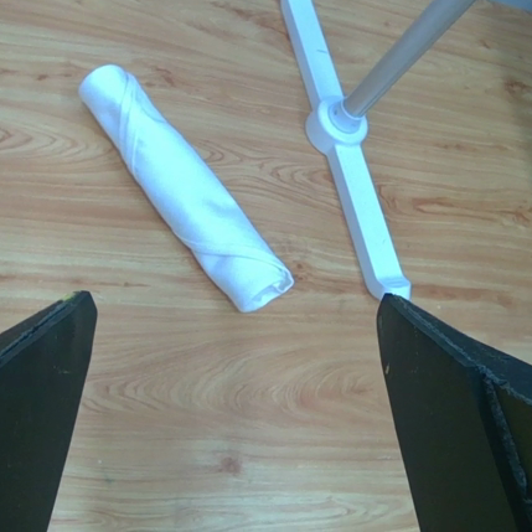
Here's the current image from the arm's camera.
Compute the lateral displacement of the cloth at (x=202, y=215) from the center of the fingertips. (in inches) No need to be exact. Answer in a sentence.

For the fingers to line up with the cloth at (x=202, y=215), the hand should shift 1 in to the left.

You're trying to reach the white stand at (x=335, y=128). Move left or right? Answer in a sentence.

In the photo, the white stand at (x=335, y=128) is found to the right of the gripper.

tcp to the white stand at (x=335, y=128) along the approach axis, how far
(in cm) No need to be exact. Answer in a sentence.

Looking down the gripper's axis, the fingertips are behind the white stand at (x=335, y=128) by 33 cm.

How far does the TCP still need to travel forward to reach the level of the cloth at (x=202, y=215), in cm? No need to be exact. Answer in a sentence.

Projected onto the approach axis, the distance from the fingertips to the cloth at (x=202, y=215) comes to 21 cm.

